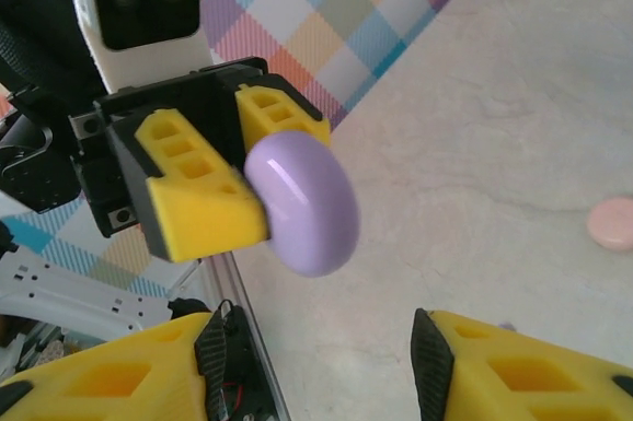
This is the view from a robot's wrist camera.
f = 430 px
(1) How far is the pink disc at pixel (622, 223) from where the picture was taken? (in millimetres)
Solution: 367 millimetres
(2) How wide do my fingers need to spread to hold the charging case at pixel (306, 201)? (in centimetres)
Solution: 3 centimetres
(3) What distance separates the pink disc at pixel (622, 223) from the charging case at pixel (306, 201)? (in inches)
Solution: 14 inches
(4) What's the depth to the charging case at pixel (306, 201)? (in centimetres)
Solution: 13 centimetres
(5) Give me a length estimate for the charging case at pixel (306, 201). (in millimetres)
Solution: 47 millimetres
